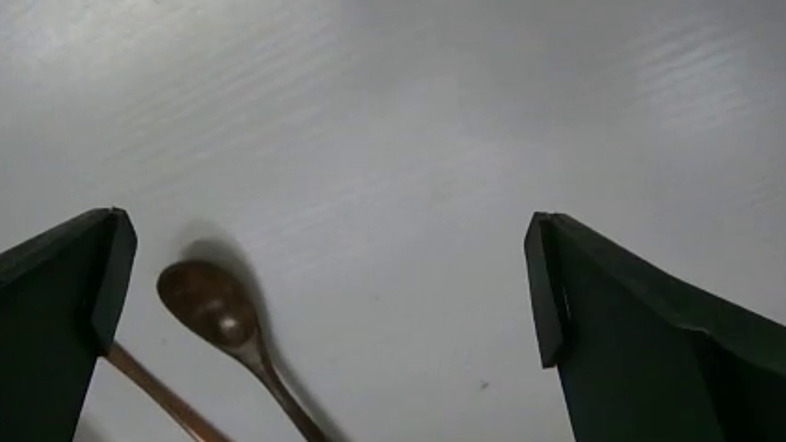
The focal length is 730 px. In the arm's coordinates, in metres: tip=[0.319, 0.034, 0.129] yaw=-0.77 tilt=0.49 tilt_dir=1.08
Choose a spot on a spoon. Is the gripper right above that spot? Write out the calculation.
Spoon: at (264, 376)
Spot straight below the gripper: (389, 60)
Error right in the picture ≈ -0.050 m
Error up in the picture ≈ -0.141 m
Picture right, in the arm's axes = (cos(yaw), sin(yaw)) = (cos(-0.77), sin(-0.77)) = (0.718, -0.696)
Picture up, in the arm's axes = (-sin(yaw), cos(yaw)) = (0.696, 0.718)
Move = error right · picture right + error up · picture up = -0.050 · (0.718, -0.696) + (-0.141) · (0.696, 0.718) = (-0.134, -0.066) m
Target = tip + move = (0.319, 0.034) + (-0.134, -0.066) = (0.185, -0.032) m
Length of the move = √((-0.134)² + (-0.066)²) = 0.149 m
Lined up (within 0.02 m)? 0.149 ≥ 0.02, so no
